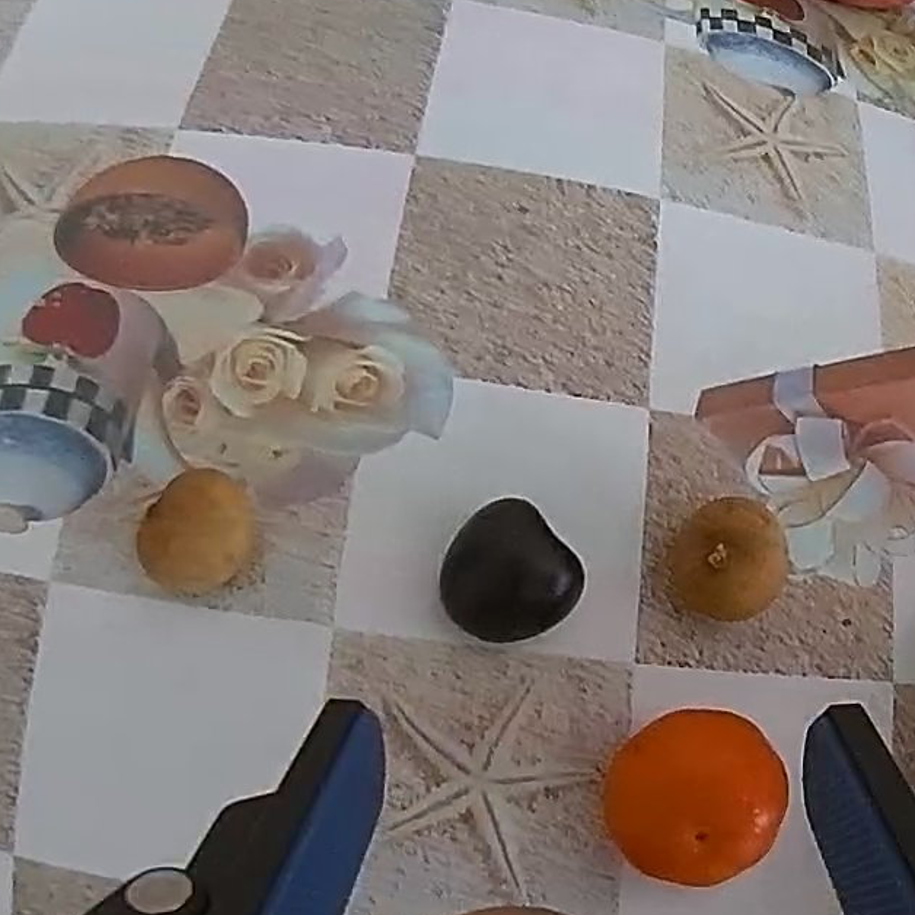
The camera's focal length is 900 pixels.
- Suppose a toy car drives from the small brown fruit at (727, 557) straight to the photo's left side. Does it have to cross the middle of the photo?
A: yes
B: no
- A
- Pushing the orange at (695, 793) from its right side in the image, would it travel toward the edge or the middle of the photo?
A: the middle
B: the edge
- A
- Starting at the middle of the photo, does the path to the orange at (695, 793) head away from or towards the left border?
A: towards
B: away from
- B
